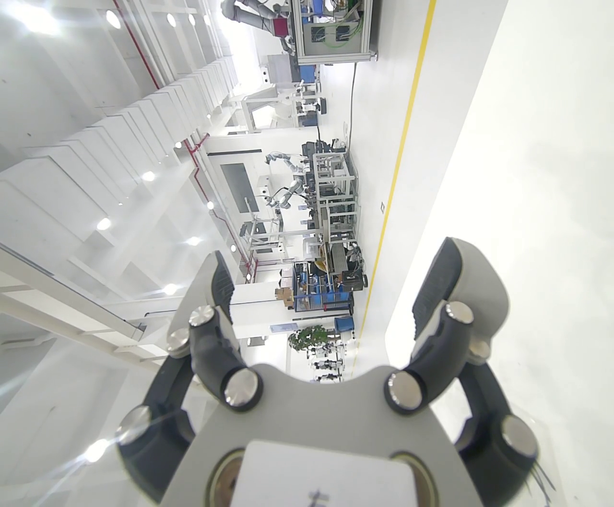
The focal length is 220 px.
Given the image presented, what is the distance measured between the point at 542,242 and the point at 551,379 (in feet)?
0.46

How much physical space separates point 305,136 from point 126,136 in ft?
13.84

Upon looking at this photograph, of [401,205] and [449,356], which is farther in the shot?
[401,205]

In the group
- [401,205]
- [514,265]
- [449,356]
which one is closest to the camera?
[449,356]

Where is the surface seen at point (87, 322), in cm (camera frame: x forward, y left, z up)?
(404.4, 451.8, -162.3)

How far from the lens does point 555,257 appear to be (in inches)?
8.08

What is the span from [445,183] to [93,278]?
6.00 meters

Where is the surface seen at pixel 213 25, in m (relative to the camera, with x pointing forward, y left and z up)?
(5.598, 2.940, 5.551)

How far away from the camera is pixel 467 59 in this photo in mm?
1206

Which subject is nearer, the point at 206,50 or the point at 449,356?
the point at 449,356

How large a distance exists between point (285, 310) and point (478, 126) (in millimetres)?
6272

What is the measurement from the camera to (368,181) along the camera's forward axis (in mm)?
3432

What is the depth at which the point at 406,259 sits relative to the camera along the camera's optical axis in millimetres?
2239

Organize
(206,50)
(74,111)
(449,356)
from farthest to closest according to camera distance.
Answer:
(206,50) → (74,111) → (449,356)

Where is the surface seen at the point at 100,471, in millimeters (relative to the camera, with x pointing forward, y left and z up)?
(3594, 3880, -4033)

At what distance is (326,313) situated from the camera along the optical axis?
19.640 ft

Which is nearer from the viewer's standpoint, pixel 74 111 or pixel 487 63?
pixel 487 63

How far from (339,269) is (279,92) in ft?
17.69

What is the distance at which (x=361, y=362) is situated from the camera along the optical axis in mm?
5191

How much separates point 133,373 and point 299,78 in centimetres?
826.1

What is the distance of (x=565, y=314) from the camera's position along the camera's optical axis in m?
0.20

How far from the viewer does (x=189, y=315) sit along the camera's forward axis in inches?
3.35

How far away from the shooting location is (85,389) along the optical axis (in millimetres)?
3893
